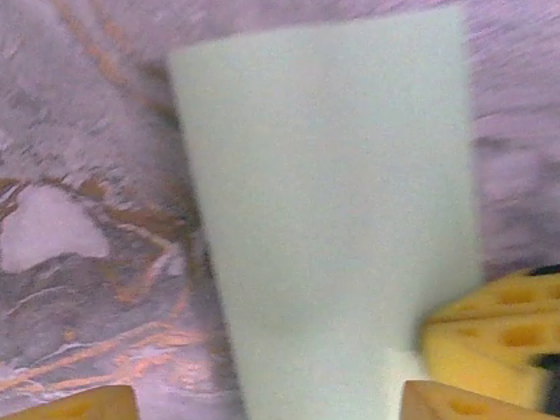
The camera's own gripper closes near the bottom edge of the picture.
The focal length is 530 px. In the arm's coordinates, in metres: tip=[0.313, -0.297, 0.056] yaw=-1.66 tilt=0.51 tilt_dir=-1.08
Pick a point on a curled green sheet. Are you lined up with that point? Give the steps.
Curled green sheet: at (327, 135)
Where the gripper would land: (197, 333)
Error right in the image ≈ 0.035 m
Error up in the image ≈ 0.047 m
Image right, in the arm's axes = (cos(yaw), sin(yaw)) = (cos(-1.66), sin(-1.66)) = (-0.089, -0.996)
Image up, in the arm's axes = (-sin(yaw), cos(yaw)) = (0.996, -0.089)
Move = error right * image right + error up * image up = 0.035 * (-0.089, -0.996) + 0.047 * (0.996, -0.089) = (0.044, -0.039) m
Goal = tip + move = (0.313, -0.297) + (0.044, -0.039) = (0.357, -0.336) m
Length of the move = sqrt(0.044^2 + (-0.039)^2) = 0.059 m
Lined up (within 0.02 m)? 0.059 >= 0.02, so no
